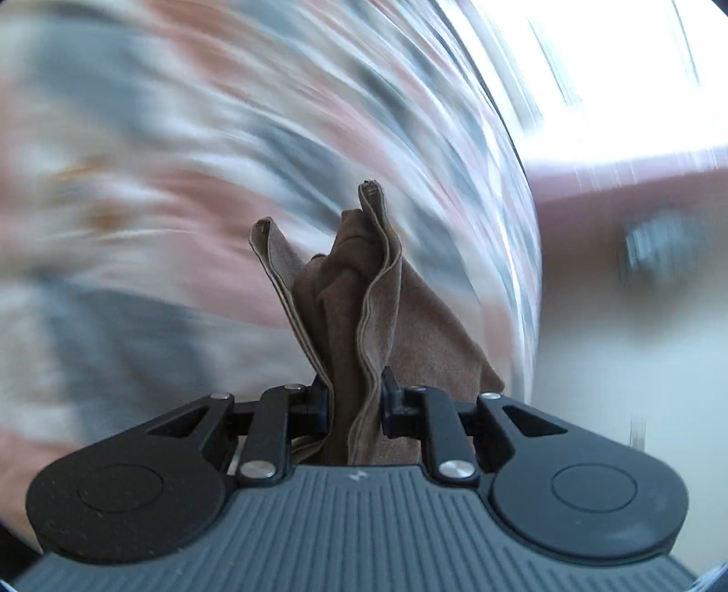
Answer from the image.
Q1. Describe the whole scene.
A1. In the foreground, a gripper with two dark jaws and a grey ribbed body holds a folded brown cloth. Behind it is a blurred surface covered in a pattern of pink, grey and off-white patches. Bright light comes in at the upper right, next to a pale, out-of-focus area of the room.

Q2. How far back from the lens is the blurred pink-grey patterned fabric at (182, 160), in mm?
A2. 234 millimetres

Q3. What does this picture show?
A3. A black two-fingered gripper pinches a bunched piece of brown cloth above a blurred patterned fabric surface.

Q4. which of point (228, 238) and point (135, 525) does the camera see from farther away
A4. Point (228, 238)

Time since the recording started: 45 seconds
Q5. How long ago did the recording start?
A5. The recording started 45 seconds ago.

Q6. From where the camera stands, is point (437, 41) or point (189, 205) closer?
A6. Point (189, 205)

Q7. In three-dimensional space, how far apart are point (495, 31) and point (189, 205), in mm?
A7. 2438 millimetres

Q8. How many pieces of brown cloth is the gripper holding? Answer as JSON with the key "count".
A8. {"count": 1}

